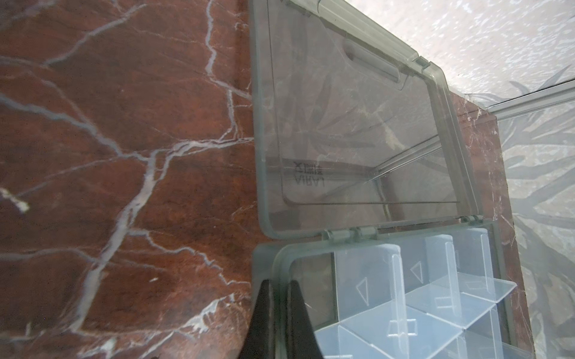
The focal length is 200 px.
Give the 3D distance separating point (187, 68) and point (88, 180). Answer in centimeters.

7.9 cm.

Estimate how far from the lens point (66, 310) is. Answer in centimeters.

8.8 cm.

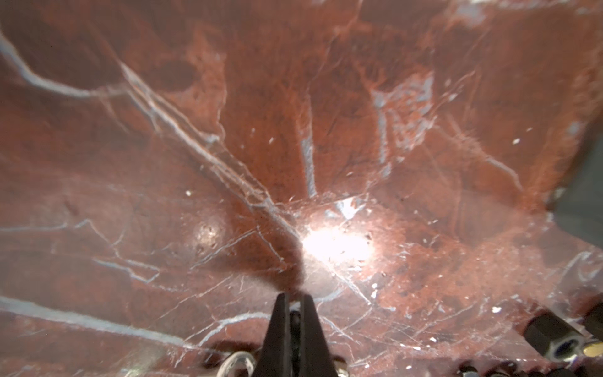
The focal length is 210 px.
Give the 3D distance separating point (449, 224) and point (424, 57). Answer in centimeters.

7.2 cm.

Estimate how far from the lens point (190, 166) is. Answer in centimeters.

7.9 cm.

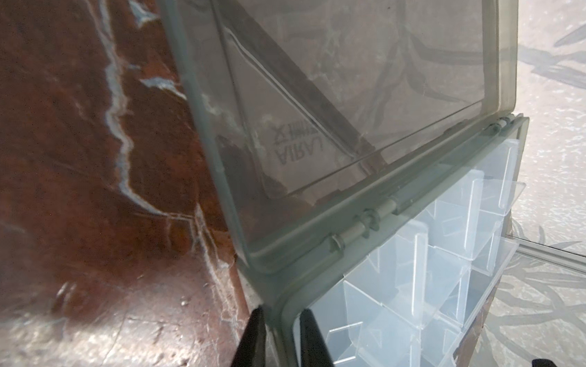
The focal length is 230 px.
Give the 3D distance separating point (61, 281) and point (259, 207). Answer in centimeters.

7.7 cm.

Estimate how far from the lens point (515, 327) is. Answer in centimeters.

62.3 cm.

